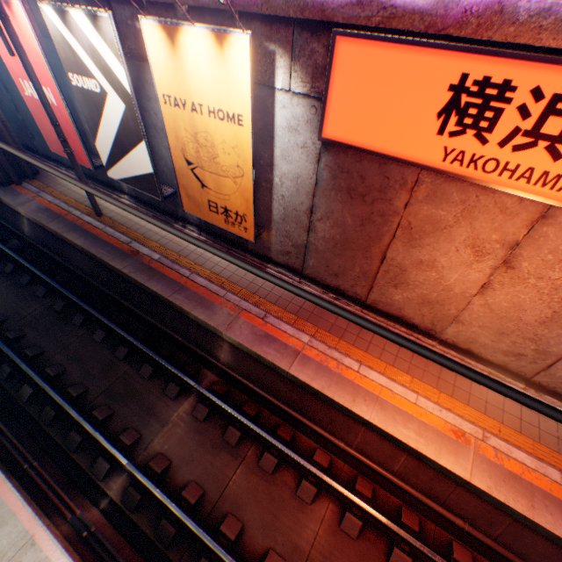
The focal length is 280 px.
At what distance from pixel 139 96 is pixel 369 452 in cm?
1081

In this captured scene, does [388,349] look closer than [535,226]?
No

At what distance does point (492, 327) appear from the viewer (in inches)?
244

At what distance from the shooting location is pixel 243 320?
24.9 ft

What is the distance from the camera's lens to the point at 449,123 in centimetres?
435

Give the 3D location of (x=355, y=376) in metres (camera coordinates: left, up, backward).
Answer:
(-1.76, -2.26, -6.65)

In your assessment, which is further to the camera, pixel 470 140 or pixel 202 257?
pixel 202 257

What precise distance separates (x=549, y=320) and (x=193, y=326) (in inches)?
323

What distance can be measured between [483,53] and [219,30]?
4.12 meters

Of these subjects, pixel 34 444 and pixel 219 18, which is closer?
pixel 219 18

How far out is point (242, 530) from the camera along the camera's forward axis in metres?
5.59

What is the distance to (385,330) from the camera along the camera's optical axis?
108cm

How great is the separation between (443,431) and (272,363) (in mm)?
3906

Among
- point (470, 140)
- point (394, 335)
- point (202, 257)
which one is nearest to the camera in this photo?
point (394, 335)

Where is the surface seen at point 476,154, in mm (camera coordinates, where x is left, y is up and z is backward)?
(-3066, 1978, -4410)

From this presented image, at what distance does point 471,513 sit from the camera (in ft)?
18.6

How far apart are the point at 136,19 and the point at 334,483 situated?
11.0 m

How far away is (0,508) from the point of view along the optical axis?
471 cm

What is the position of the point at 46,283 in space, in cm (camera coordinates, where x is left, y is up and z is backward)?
(794, -7, -954)

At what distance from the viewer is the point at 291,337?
7293 millimetres

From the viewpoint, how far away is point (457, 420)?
606cm

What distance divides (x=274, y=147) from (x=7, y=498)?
831 cm

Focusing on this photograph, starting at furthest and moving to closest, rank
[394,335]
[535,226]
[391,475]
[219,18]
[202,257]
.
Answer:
1. [202,257]
2. [391,475]
3. [219,18]
4. [535,226]
5. [394,335]
